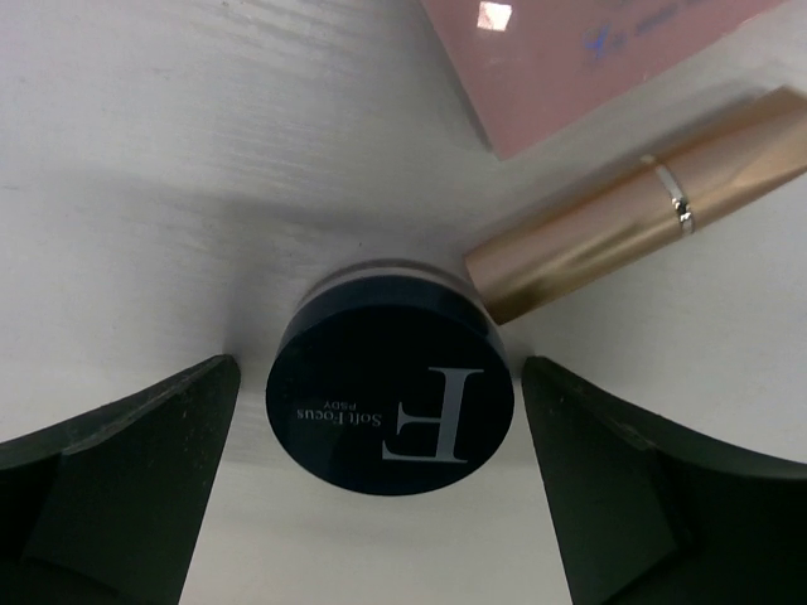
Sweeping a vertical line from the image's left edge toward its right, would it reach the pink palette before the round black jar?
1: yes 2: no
2
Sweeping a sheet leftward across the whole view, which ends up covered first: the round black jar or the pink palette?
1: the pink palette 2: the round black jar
1
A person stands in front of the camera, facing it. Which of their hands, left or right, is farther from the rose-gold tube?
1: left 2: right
2
